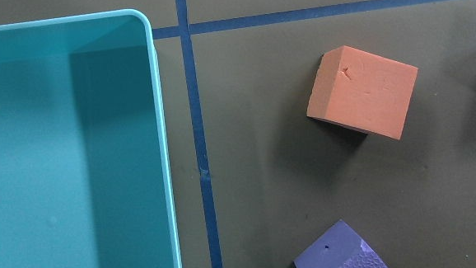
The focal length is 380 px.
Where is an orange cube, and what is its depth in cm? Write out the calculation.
Pixel: (361, 93)
Edges: (316, 78), (408, 104)
Apparent span = sqrt((408 - 316)**2 + (104 - 78)**2) = 96 px
Actual span ~ 7.8 cm
Depth = focal length * actual span / apparent span = 380 * 7.8 / 96 = 30.9 cm
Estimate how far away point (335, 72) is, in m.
0.311
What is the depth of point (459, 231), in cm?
36.3
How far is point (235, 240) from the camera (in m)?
0.357
